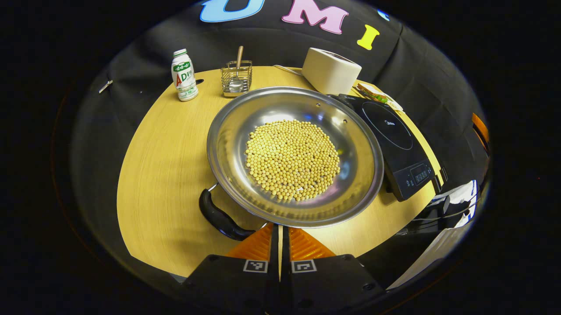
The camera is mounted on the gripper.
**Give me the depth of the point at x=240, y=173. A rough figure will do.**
191 millimetres

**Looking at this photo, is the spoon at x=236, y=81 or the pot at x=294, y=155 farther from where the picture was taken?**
the spoon

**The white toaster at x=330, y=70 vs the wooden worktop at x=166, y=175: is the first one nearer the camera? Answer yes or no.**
no

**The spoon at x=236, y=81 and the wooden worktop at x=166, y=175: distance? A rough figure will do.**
304 millimetres

